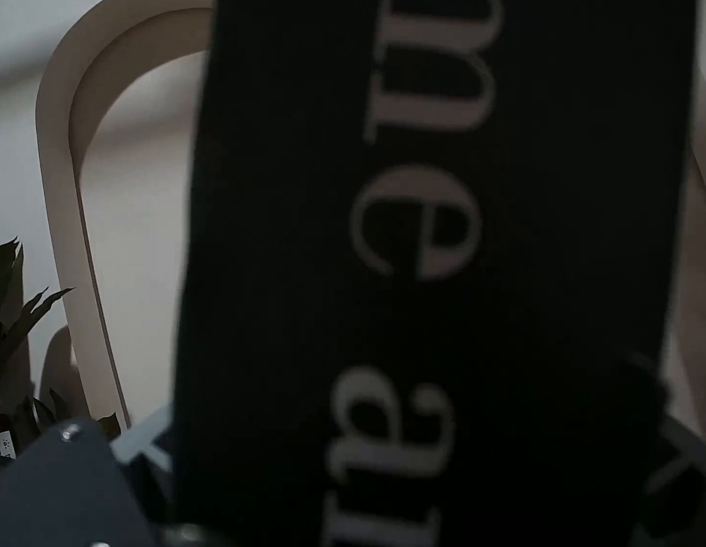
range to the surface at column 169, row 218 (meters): 1.5
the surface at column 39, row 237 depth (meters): 1.3
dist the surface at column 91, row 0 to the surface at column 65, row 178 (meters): 0.5
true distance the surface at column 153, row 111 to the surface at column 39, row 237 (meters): 0.5
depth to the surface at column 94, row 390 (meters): 1.3
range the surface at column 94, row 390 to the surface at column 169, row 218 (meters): 0.5
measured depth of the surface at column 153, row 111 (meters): 1.5
